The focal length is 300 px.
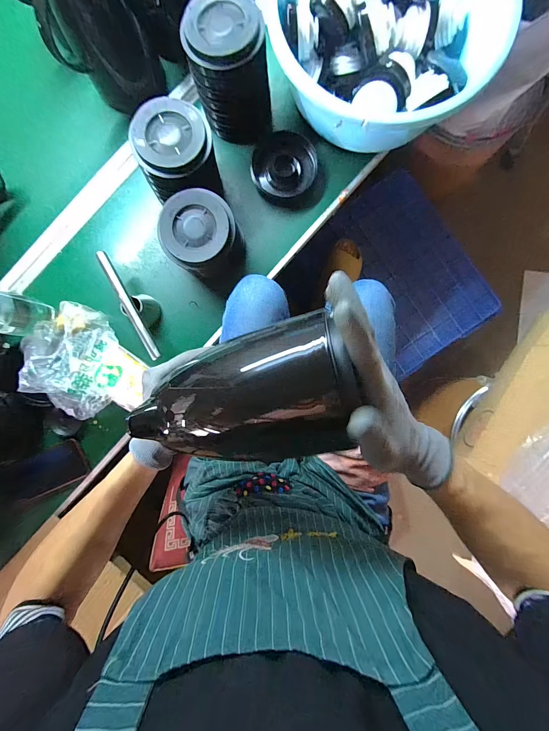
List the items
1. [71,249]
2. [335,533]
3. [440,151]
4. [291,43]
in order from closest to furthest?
[335,533], [291,43], [71,249], [440,151]

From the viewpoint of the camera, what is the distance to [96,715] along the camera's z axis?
17.5cm

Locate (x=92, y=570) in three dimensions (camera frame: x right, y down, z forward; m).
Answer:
(-0.199, 0.224, 0.330)

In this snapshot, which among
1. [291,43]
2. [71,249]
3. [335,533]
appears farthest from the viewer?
[71,249]

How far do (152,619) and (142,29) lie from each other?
81.5cm

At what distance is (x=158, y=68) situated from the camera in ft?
1.83

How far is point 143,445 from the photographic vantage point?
0.32 meters

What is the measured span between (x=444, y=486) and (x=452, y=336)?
0.80 m

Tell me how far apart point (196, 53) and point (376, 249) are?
696 millimetres

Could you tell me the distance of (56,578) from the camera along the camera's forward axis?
30.1 centimetres

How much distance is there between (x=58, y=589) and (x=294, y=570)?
237 millimetres

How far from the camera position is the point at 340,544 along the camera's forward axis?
0.34 m

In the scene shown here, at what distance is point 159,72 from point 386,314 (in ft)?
2.03

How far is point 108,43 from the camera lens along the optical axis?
482 mm

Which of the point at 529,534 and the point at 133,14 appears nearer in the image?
the point at 529,534

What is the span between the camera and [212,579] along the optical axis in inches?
10.72

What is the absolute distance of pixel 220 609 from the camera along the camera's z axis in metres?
0.24

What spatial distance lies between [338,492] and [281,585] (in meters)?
0.25

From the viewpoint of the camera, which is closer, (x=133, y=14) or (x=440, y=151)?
(x=133, y=14)

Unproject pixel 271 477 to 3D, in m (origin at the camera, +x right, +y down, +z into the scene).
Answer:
(-0.004, 0.173, 0.467)

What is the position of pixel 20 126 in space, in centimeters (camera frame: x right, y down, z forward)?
(-52.3, -49.3, 62.2)

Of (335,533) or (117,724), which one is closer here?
(117,724)

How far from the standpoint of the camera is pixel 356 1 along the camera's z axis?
1.500 ft
